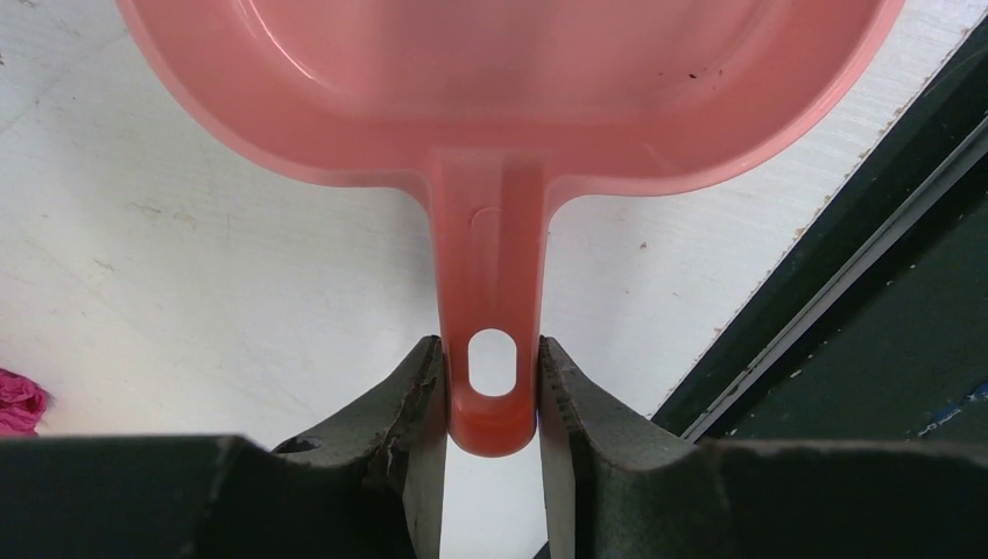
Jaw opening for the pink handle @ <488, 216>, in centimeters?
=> My estimate is 2.4 cm.
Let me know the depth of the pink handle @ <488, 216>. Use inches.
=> It's 4.4 in away.
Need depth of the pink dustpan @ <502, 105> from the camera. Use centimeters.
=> Roughly 12.7 cm.
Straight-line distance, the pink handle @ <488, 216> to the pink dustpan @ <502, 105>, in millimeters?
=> approx 34 mm
